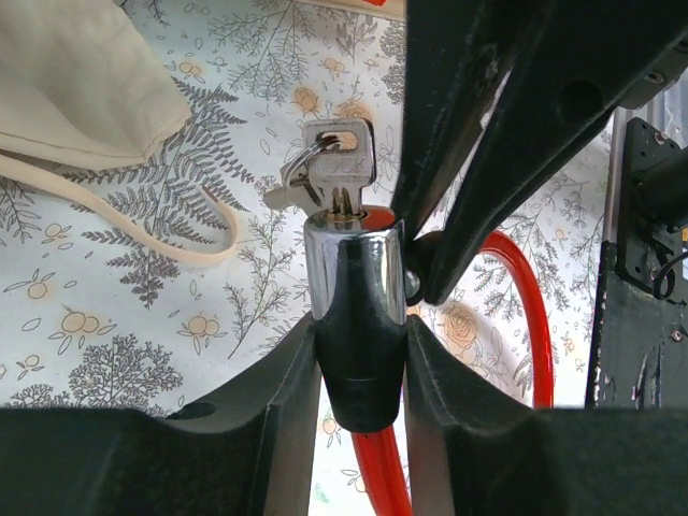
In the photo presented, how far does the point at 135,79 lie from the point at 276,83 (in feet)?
0.31

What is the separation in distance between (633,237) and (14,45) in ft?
1.55

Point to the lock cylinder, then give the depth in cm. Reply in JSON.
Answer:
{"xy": [352, 270], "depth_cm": 11.0}

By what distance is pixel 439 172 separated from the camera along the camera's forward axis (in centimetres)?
11.3

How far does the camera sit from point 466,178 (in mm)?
109

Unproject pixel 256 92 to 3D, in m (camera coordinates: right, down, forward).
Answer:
(-0.061, -0.117, 0.332)

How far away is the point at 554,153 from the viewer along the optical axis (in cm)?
9.2

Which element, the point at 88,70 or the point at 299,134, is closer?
the point at 88,70

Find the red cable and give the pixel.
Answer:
[377, 477]

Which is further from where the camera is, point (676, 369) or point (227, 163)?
point (676, 369)

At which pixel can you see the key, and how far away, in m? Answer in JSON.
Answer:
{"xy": [341, 163], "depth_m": 0.115}

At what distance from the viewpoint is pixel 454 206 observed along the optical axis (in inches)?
4.57

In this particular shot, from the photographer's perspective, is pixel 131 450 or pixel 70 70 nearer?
pixel 131 450

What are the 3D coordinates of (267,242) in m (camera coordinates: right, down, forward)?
(-0.047, -0.010, 0.293)

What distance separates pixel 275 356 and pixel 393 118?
298 mm

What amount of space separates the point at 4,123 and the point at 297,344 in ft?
0.69

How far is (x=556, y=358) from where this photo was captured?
1.095 ft

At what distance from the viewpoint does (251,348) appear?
266 millimetres

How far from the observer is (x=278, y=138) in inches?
12.76

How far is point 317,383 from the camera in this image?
0.12 meters
